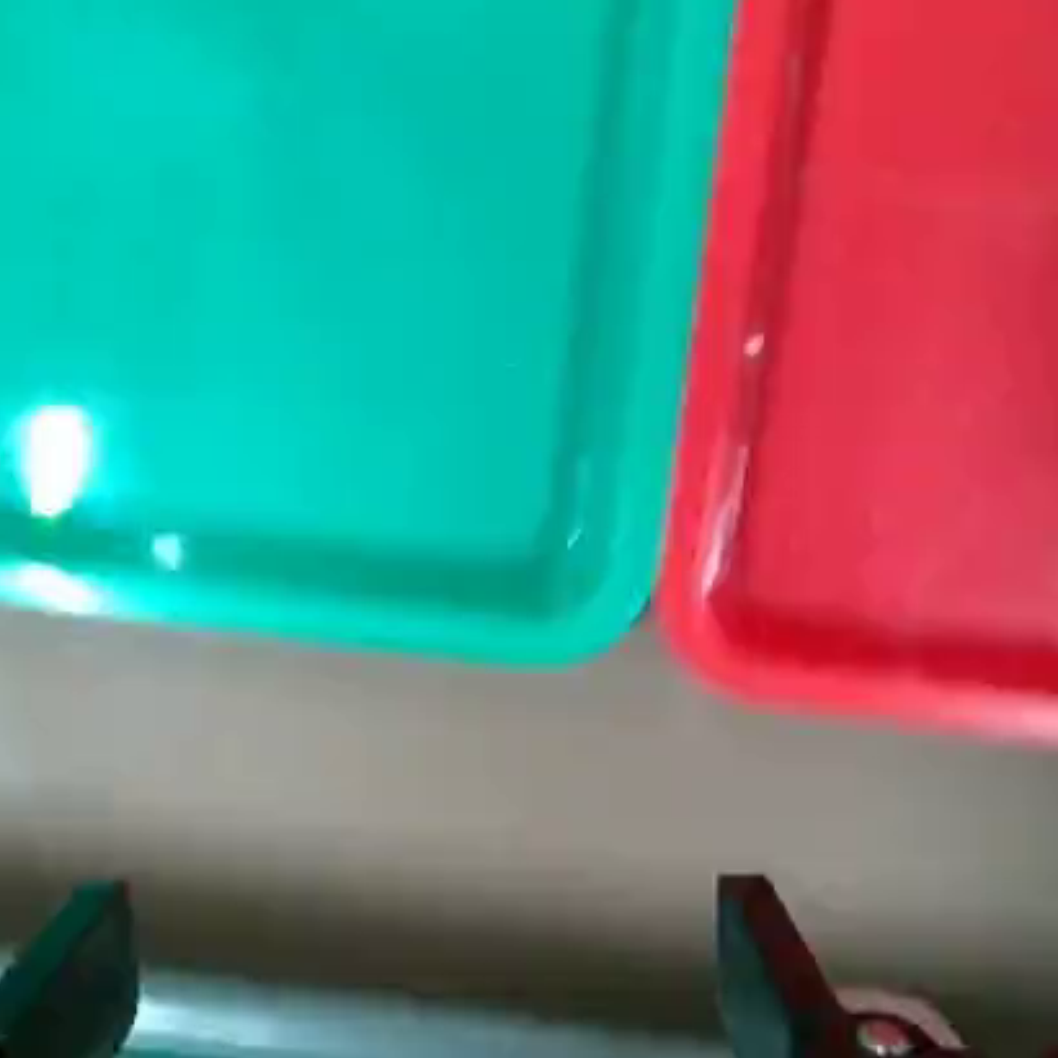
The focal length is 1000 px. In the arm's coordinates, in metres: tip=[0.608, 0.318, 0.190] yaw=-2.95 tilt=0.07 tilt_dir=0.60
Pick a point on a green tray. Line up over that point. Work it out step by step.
Green tray: at (259, 243)
Spot straight below the gripper: (494, 640)
Offset right in the picture ≈ -0.076 m
Offset up in the picture ≈ 0.124 m
Picture right, in the arm's axes = (cos(yaw), sin(yaw)) = (cos(-2.95), sin(-2.95)) = (-0.982, -0.190)
Picture up, in the arm's axes = (-sin(yaw), cos(yaw)) = (0.190, -0.982)
Move = offset right × picture right + offset up × picture up = -0.076 × (-0.982, -0.190) + 0.124 × (0.190, -0.982) = (0.098, -0.107) m
New position = tip + move = (0.608, 0.318) + (0.098, -0.107) = (0.706, 0.211) m
Distance to move = √(0.098² + (-0.107)²) = 0.145 m
Lined up already (within 0.02 m)? 0.145 ≥ 0.02, so no
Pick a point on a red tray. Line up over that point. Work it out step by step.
Red tray: at (958, 514)
Spot straight below the gripper: (494, 640)
Offset right in the picture ≈ 0.148 m
Offset up in the picture ≈ 0.035 m
Picture right, in the arm's axes = (cos(yaw), sin(yaw)) = (cos(-2.95), sin(-2.95)) = (-0.982, -0.190)
Picture up, in the arm's axes = (-sin(yaw), cos(yaw)) = (0.190, -0.982)
Move = offset right × picture right + offset up × picture up = 0.148 × (-0.982, -0.190) + 0.035 × (0.190, -0.982) = (-0.139, -0.062) m
New position = tip + move = (0.608, 0.318) + (-0.139, -0.062) = (0.469, 0.256) m
Distance to move = √((-0.139)² + (-0.062)²) = 0.152 m
Lined up already (within 0.02 m)? 0.152 ≥ 0.02, so no
